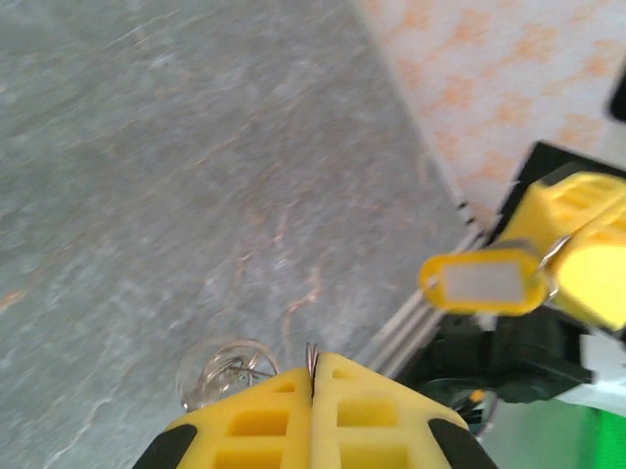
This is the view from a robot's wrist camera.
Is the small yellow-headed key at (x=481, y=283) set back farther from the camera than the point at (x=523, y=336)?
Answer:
No
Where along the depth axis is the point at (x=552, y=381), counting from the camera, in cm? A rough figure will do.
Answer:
33 cm, roughly.
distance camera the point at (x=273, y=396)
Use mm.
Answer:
That's 75 mm.
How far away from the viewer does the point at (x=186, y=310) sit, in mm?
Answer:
294 mm, roughly.
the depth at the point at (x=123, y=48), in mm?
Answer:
It's about 322 mm away.
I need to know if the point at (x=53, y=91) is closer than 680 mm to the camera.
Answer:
Yes
